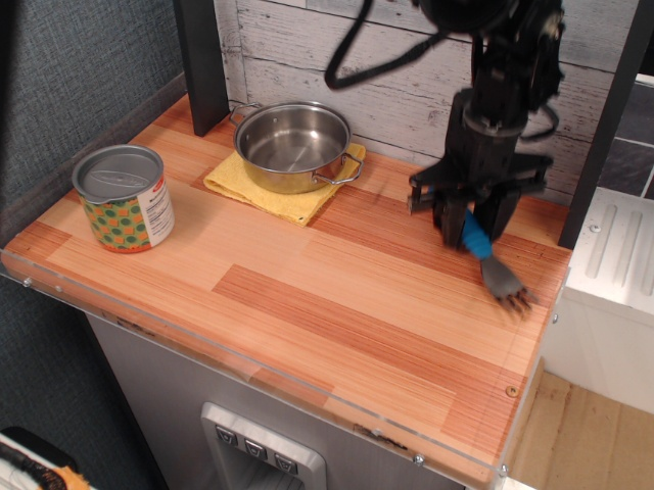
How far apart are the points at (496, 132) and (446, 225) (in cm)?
8.4
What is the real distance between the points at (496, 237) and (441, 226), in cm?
4.1
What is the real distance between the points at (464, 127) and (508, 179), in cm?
5.4
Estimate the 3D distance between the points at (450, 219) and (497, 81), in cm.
10.6
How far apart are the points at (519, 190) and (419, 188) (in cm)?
7.4
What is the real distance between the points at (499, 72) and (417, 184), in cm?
8.9
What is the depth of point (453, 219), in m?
0.435
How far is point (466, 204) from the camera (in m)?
0.427
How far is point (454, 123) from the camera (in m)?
0.425
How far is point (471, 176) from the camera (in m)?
0.414
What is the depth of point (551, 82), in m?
0.372
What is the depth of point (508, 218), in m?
0.450
